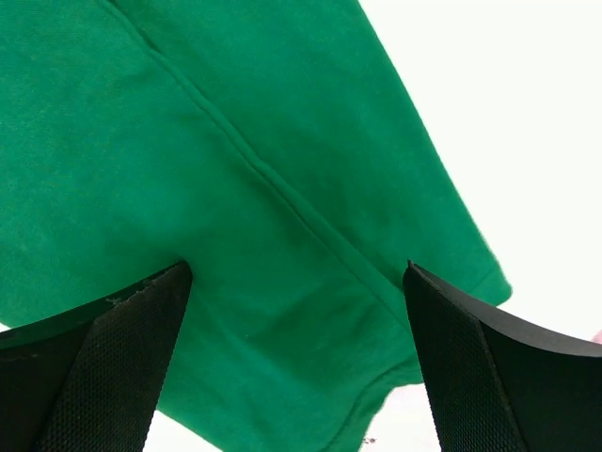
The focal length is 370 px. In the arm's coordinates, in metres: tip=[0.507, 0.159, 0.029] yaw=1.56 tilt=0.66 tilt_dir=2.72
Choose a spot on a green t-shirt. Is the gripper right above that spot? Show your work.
Green t-shirt: at (243, 138)
Going straight down, the gripper lands at: (290, 263)
Error right in the picture ≈ -0.017 m
Error up in the picture ≈ 0.052 m
Picture right, in the arm's axes = (cos(yaw), sin(yaw)) = (cos(1.56), sin(1.56)) = (0.011, 1.000)
Picture up, in the arm's axes = (-sin(yaw), cos(yaw)) = (-1.000, 0.011)
Move = error right × picture right + error up × picture up = -0.017 × (0.011, 1.000) + 0.052 × (-1.000, 0.011) = (-0.052, -0.016) m
Target = tip + move = (0.507, 0.159) + (-0.052, -0.016) = (0.455, 0.143) m
Distance to move = √((-0.052)² + (-0.016)²) = 0.054 m
Lined up (within 0.02 m)? 0.054 ≥ 0.02, so no
